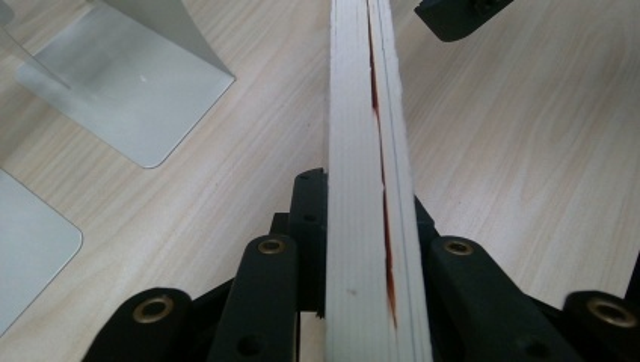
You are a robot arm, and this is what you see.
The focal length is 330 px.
Operator: Measure the straight-line distance from the spot at pixel [494, 67] to the spot at pixel [107, 204]. Report lengths in cm. A rough figure will do. Just the number.
Robot: 27
Operator: Tell me the distance from the viewpoint to the spot at pixel [494, 67]. Report lengths in cm. A rough figure will do. Just the number.
Robot: 23
Operator: Which of the spot at pixel [547, 325] and the spot at pixel [548, 131] is at the front, depth-wise?
Robot: spot at pixel [547, 325]
